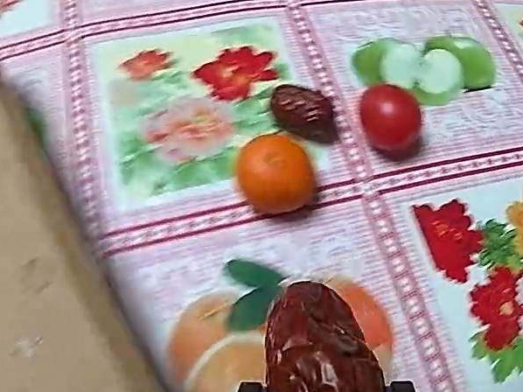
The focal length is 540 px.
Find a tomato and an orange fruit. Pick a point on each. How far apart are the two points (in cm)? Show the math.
Tomato: pixel (392, 118), depth ≈ 23.6 cm
Orange fruit: pixel (275, 177), depth ≈ 21.5 cm
Offset in the image plane ≈ 5.9 cm
Depth offset = 23.6 − 21.5 = 2.1 cm
Total distance = √(offset in the image plane² + depth offset²) = √(5.9² + 2.1²) = 6.3 cm
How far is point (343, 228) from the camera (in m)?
0.236
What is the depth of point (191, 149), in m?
0.236
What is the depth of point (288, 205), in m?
0.221
